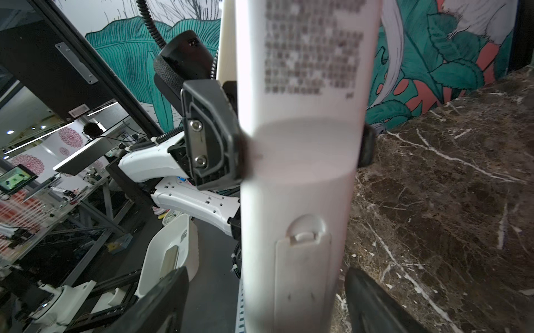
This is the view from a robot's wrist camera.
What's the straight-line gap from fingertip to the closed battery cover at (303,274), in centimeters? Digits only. 2.5
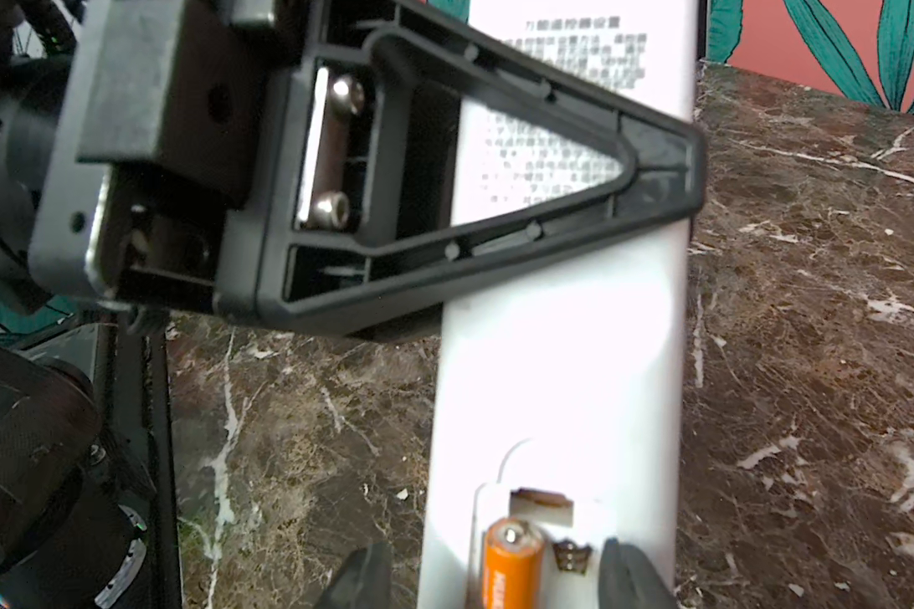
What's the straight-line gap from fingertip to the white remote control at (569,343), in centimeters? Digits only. 4.1
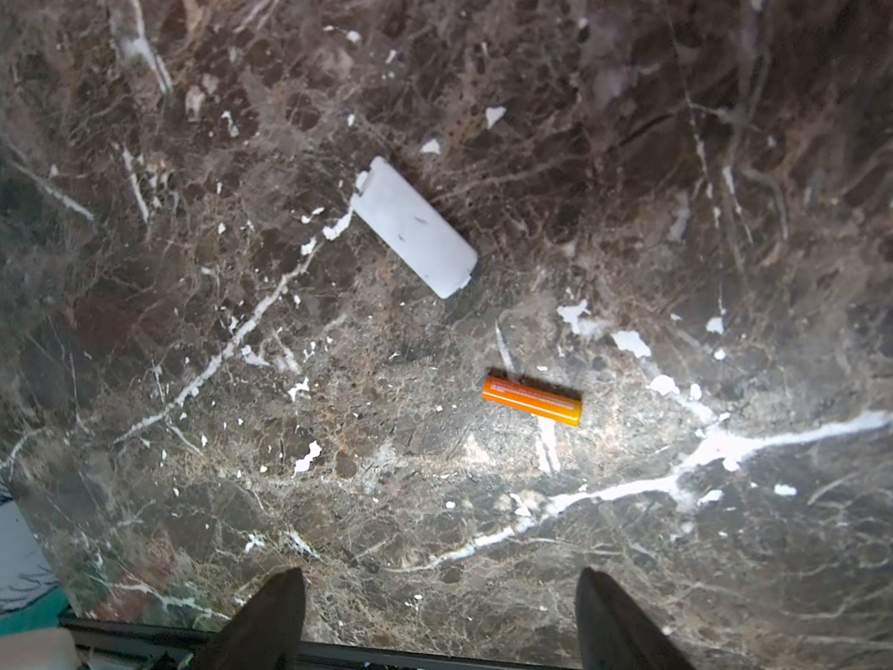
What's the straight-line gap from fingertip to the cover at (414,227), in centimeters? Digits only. 13.0
